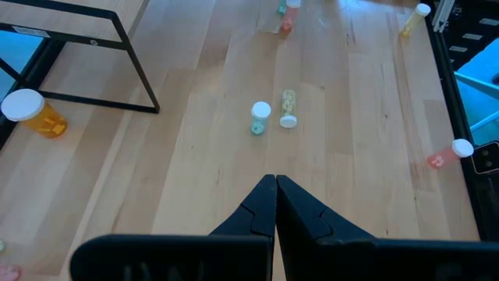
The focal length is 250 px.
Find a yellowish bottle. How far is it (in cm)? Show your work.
Location: (26, 109)
Endpoints: (28, 127), (43, 97)
Size in pixels = √((43 - 28)² + (127 - 97)²) = 34 px
Real size ≈ 4.7 cm
Distance = focal length · real size / size in pixels = 250 · 4.7 / 34 = 34.6 cm
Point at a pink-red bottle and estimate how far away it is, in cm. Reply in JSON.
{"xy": [460, 149], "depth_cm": 36.2}
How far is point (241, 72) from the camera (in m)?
0.459
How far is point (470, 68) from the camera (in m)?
1.673
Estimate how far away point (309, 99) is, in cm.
44.8
